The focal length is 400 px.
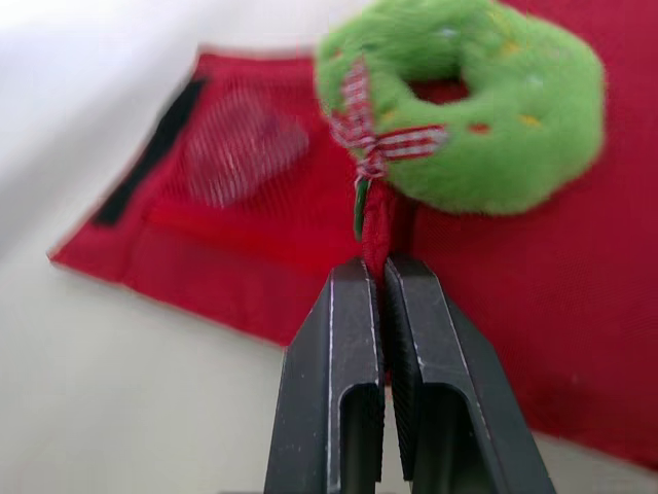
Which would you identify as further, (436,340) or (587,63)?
(587,63)

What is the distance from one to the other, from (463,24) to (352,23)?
0.102 ft

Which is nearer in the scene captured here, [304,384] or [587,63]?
[304,384]

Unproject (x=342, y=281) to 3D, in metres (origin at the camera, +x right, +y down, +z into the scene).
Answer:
(0.002, 0.007, 0.076)

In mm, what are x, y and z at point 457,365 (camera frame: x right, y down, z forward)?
(19, 18, 61)

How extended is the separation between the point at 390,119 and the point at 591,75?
2.17 inches

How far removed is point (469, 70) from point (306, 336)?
0.086 metres

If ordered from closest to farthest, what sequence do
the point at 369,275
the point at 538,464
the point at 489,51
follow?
the point at 538,464 → the point at 369,275 → the point at 489,51

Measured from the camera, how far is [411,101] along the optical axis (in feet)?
0.323

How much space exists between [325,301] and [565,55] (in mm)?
91

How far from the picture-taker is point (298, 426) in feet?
0.181

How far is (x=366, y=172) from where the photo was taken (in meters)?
0.098

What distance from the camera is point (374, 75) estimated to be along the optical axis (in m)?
0.104

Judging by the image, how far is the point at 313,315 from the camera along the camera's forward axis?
0.232ft

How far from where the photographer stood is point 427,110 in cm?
9.6

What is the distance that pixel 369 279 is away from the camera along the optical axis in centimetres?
7.7

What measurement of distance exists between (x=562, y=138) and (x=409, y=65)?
45mm

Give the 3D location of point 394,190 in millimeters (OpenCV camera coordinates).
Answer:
(15, -14, 100)

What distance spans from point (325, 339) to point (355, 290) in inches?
0.47

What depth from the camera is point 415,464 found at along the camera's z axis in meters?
0.065

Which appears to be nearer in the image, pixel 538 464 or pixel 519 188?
pixel 538 464

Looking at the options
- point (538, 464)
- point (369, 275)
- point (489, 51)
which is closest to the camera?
point (538, 464)

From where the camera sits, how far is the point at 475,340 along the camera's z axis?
6.6 centimetres
